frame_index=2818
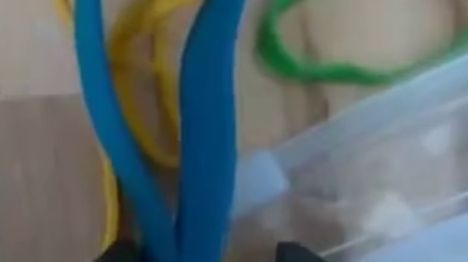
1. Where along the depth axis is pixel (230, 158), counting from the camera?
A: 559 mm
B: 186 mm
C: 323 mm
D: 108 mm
D: 108 mm
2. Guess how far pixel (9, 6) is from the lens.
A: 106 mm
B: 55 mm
A: 106 mm
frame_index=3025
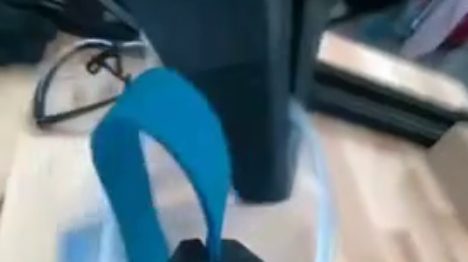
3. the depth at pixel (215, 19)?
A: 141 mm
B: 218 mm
A: 141 mm
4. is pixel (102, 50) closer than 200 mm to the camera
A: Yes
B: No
B: No
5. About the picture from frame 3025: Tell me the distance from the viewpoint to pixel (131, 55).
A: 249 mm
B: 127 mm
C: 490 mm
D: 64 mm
C: 490 mm
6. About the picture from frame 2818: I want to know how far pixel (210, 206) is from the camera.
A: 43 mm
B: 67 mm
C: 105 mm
C: 105 mm
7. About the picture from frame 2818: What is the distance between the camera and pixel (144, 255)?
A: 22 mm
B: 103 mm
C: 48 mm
B: 103 mm
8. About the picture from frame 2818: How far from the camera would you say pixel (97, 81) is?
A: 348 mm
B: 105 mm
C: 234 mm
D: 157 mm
B: 105 mm
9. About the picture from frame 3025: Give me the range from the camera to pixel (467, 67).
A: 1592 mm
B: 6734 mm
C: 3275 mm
C: 3275 mm
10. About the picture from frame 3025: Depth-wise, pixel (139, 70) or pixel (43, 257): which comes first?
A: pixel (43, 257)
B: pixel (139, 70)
A: pixel (43, 257)
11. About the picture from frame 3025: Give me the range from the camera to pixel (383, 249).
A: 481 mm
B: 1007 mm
A: 481 mm
